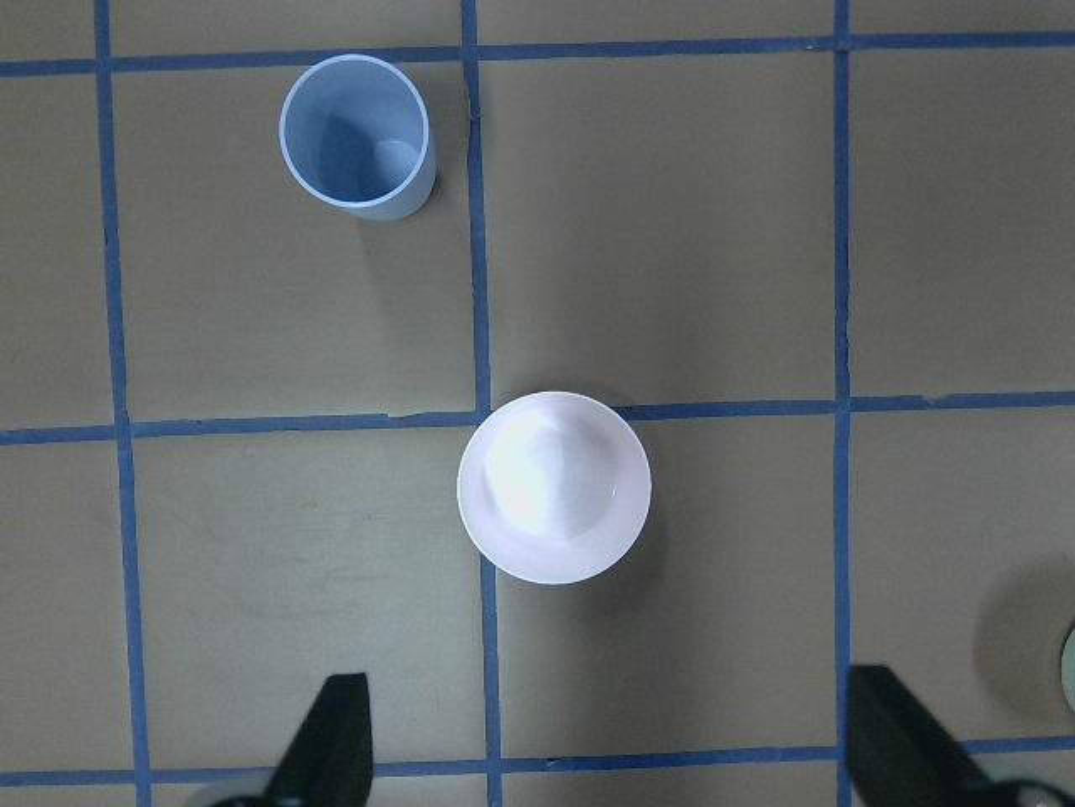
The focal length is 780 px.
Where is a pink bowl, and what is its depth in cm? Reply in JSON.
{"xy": [555, 488], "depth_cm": 51.7}
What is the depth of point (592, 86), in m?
0.508
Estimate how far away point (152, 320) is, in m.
0.513
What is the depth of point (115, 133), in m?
0.507
